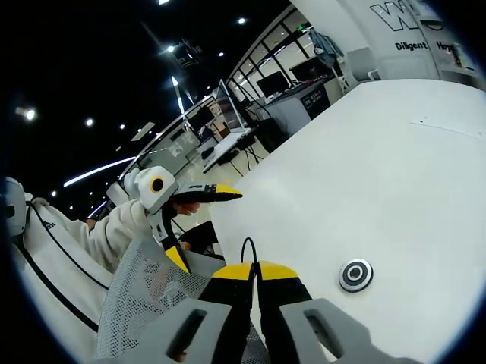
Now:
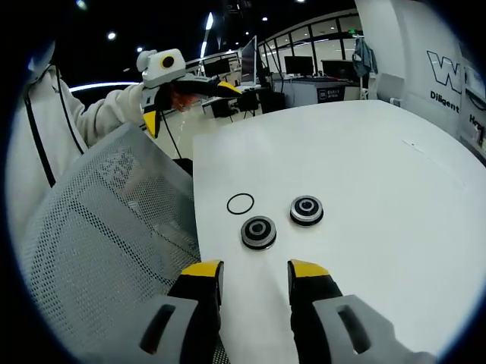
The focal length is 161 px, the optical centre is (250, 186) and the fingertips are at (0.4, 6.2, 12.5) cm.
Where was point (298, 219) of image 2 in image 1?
[351, 290]
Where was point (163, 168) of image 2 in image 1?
[191, 266]
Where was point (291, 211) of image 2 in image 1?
[341, 283]
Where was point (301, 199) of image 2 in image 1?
[348, 266]
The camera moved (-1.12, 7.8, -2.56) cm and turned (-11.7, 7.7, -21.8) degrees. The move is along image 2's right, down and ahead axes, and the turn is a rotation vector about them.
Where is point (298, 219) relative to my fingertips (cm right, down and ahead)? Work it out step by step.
In image 1: (351, 290)
Lens distortion: too large to triangulate
Depth by eye ≈ 18.9 cm
Right of the camera ≈ 5.9 cm
Down from the camera ≈ 4.0 cm
From the fingertips = (right, down, depth) - fingertips = (5.9, 4.0, 18.9) - (0.4, 6.2, 12.5) = (5.5, -2.2, 6.4) cm
Between the fingers? no
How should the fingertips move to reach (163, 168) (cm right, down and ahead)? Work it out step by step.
In image 1: (191, 266)
Lens distortion: too large to triangulate
Depth by eye ≈ 28.5 cm
Right of the camera ≈ -17.2 cm
Down from the camera ≈ -3.5 cm
From the fingertips = (right, down, depth) - fingertips = (-17.2, -3.5, 28.5) - (0.4, 6.2, 12.5) = (-17.6, -9.7, 16.0) cm
Between the fingers? no
